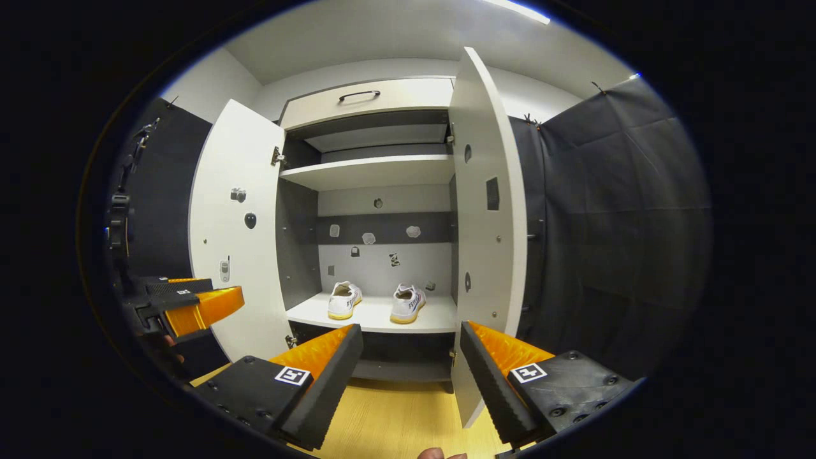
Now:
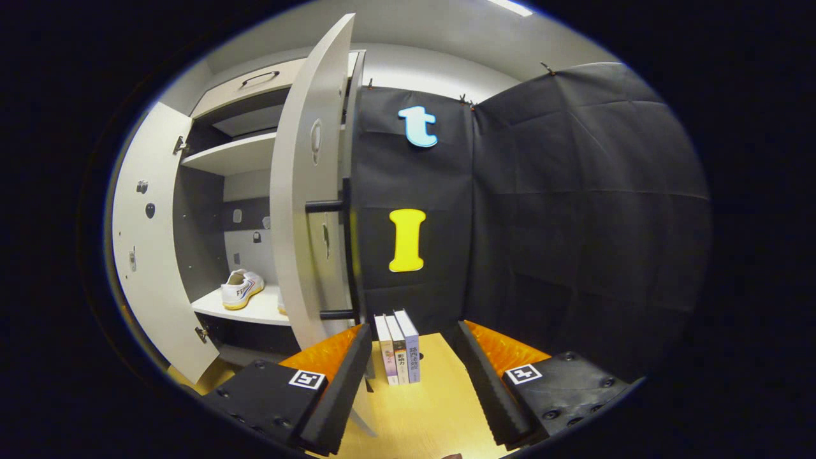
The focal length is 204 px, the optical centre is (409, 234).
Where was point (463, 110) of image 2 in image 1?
[530, 130]
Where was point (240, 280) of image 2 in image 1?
[344, 292]
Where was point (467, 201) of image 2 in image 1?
[542, 219]
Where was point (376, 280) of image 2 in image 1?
hidden
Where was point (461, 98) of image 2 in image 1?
[526, 118]
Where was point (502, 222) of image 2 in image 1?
[574, 239]
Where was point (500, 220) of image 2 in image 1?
[572, 238]
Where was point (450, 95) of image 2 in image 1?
[516, 115]
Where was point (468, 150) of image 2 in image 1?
[540, 170]
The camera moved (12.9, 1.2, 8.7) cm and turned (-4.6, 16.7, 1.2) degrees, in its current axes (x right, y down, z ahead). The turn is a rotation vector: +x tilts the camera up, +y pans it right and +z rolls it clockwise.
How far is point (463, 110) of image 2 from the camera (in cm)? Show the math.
Same point in image 1: (530, 130)
Lens distortion: too large to triangulate
Depth: about 105.3 cm
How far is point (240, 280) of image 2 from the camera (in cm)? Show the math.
Same point in image 1: (344, 292)
Lens distortion: too large to triangulate
Depth: about 40.3 cm
